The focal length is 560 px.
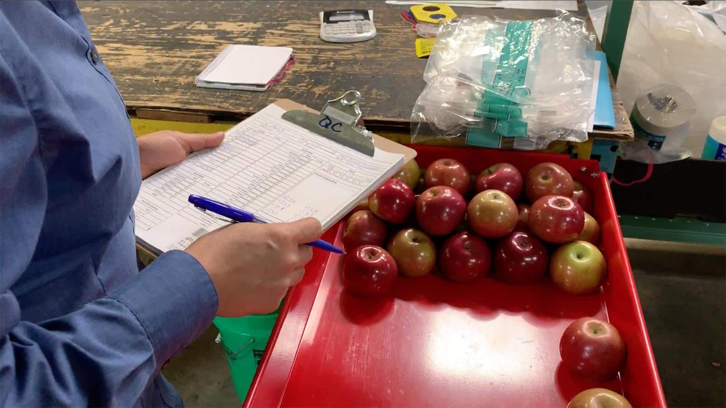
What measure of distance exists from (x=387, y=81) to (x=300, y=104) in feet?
0.88

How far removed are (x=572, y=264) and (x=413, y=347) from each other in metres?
0.31

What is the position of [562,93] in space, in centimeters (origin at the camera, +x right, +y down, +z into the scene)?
(40, -22, 112)

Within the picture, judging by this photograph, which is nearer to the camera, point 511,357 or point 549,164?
point 511,357

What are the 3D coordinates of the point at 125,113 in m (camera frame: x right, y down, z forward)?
(-0.27, -0.10, 0.64)

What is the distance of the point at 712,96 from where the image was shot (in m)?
1.46

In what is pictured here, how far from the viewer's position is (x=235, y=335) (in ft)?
3.63

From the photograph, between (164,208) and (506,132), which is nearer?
(164,208)

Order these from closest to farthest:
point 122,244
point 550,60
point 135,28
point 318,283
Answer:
point 122,244
point 318,283
point 550,60
point 135,28

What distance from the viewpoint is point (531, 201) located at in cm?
108

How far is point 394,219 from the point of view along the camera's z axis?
105 cm

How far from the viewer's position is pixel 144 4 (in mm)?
1776

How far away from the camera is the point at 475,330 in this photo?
0.91 m

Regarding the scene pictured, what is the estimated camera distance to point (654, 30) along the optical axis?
1.53 metres

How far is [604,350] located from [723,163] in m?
0.95

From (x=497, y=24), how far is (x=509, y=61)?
0.82ft

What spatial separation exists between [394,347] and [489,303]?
0.64ft

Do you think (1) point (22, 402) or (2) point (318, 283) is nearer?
(1) point (22, 402)

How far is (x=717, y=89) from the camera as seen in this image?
145cm

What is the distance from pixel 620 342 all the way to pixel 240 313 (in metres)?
0.55

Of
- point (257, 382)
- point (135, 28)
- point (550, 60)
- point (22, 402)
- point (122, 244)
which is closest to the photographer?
point (22, 402)

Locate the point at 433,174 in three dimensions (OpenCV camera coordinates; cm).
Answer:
(14, -6, 110)

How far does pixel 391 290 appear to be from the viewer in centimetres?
99
